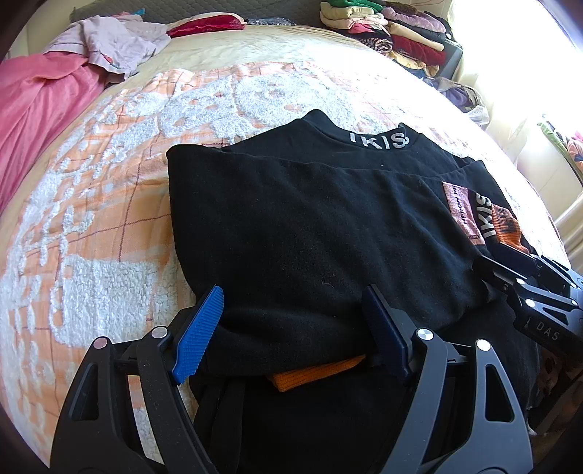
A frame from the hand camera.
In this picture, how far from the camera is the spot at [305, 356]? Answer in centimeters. 9 centimeters.
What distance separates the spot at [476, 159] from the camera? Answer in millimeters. 286 millimeters.
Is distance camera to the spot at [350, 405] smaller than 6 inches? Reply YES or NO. YES.
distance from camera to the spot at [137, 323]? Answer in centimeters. 11 centimeters.
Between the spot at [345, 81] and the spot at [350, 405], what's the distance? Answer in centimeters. 50 centimeters.
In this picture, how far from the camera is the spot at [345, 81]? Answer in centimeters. 38 centimeters.
